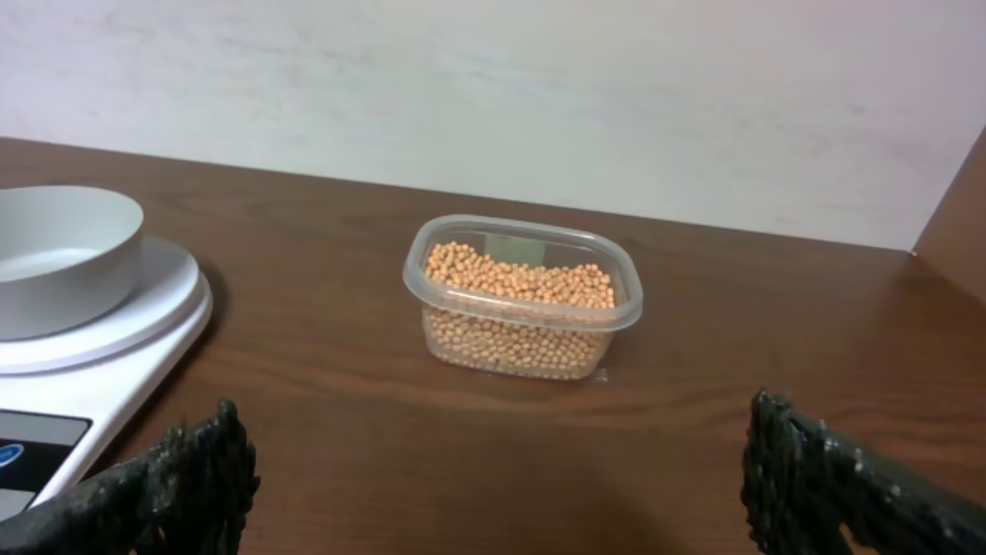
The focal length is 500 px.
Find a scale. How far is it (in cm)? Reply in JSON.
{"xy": [80, 375], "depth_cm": 27.7}
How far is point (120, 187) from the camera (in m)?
0.53
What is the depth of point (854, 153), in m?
0.58
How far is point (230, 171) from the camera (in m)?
0.59
